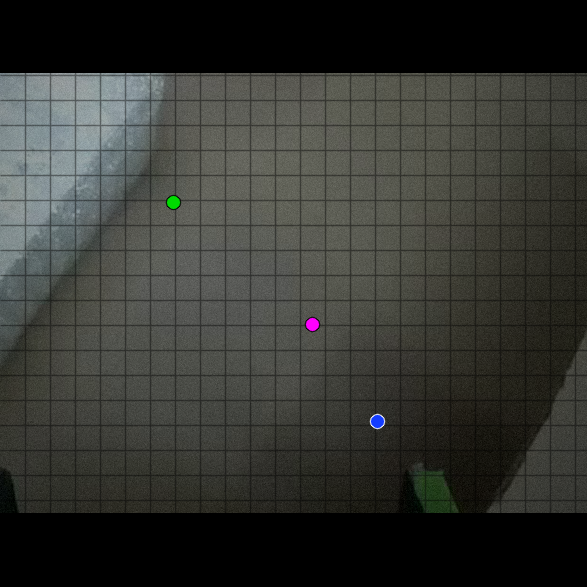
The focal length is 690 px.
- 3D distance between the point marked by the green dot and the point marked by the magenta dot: 2.8 inches
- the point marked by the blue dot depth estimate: 10.6 inches
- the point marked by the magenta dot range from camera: 10.6 inches
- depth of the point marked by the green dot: 10.3 inches
